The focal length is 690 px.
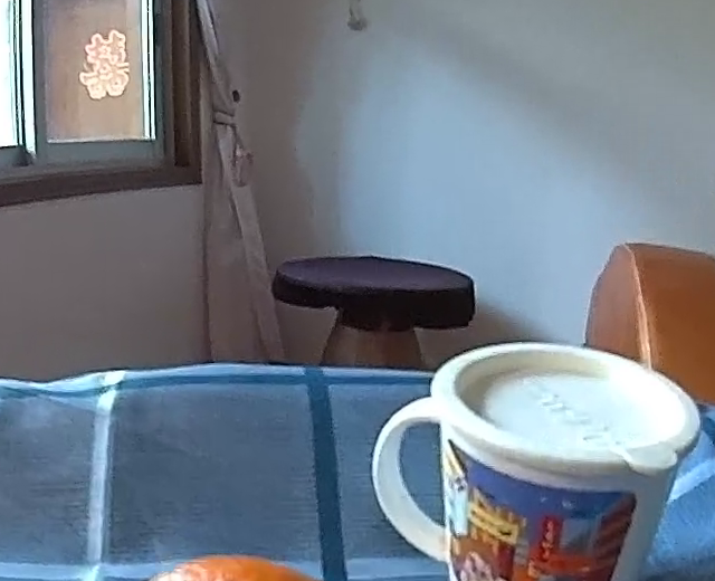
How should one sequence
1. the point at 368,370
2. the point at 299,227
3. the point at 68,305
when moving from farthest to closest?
the point at 299,227, the point at 68,305, the point at 368,370

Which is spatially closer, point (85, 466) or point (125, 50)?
point (85, 466)

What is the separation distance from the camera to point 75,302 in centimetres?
181.6

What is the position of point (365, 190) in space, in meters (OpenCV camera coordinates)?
(0.039, -0.371, 2.515)

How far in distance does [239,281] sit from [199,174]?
0.411 m

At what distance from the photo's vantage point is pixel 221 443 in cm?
30.4

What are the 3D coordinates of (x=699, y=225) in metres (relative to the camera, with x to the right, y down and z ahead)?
(1.172, -0.298, 2.150)

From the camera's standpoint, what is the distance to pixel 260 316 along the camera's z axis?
2.508 metres

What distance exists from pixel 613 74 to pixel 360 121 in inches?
36.43

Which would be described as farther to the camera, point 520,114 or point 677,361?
point 520,114

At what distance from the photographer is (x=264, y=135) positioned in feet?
8.508

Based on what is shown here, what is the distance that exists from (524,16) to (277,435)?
89.88 inches

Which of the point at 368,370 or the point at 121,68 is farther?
the point at 121,68

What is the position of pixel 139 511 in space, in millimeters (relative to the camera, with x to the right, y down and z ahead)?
(-96, 96, 278)

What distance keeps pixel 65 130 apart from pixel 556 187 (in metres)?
1.582

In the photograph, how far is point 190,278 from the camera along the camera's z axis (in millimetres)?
2353

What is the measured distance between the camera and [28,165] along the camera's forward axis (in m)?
1.723

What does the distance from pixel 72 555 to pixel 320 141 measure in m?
2.371

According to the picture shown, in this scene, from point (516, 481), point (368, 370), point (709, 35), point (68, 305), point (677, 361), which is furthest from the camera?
point (709, 35)

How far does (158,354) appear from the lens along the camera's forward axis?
219.6 cm

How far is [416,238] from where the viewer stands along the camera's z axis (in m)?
2.481

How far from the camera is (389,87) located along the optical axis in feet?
7.950

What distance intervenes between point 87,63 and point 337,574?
208.8 centimetres
